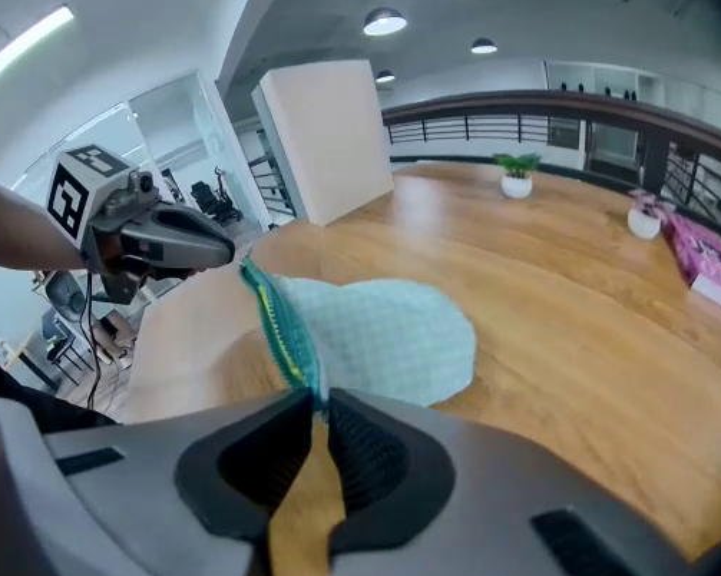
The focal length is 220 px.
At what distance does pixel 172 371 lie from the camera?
20.9cm

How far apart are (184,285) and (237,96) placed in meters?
5.053

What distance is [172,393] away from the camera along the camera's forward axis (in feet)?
0.605

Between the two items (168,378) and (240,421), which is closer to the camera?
(240,421)

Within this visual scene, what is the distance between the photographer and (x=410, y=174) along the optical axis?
639mm

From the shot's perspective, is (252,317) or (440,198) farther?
(440,198)

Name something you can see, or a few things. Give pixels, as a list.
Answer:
- green-and-yellow zipper strip [275,321]

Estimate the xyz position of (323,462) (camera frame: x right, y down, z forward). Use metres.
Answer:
(-0.023, 0.127, 0.132)

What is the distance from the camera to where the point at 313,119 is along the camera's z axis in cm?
33.3

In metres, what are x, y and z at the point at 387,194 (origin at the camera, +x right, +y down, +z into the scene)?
(0.073, -0.236, 0.525)

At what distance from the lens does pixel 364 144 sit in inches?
16.77

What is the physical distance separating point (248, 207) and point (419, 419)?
3.396 meters

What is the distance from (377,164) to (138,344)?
62.6 centimetres

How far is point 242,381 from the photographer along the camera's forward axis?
0.193m

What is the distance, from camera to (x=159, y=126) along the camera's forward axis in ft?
6.980

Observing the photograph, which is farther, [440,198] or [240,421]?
[440,198]

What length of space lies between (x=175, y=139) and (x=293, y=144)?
4667 millimetres

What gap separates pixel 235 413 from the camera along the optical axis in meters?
0.067
